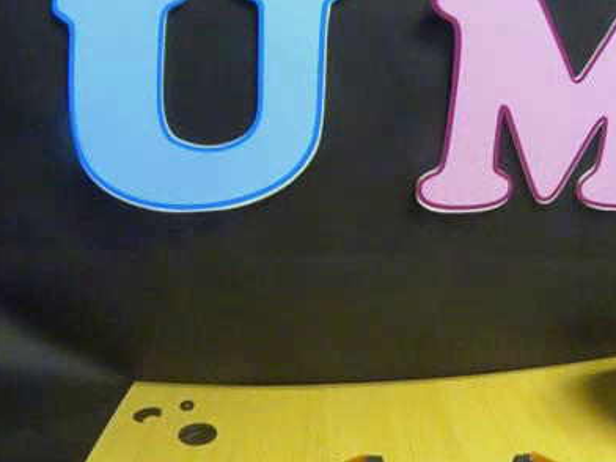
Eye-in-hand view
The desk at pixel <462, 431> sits 57.5 centimeters from the camera.
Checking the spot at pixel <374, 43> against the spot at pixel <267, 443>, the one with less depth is the spot at pixel <374, 43>.
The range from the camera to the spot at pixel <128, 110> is 51.0 centimeters.
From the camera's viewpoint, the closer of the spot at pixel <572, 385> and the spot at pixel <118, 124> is the spot at pixel <118, 124>.
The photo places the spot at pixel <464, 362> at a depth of 63.6 centimeters.
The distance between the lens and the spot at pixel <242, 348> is 63.7 centimeters.
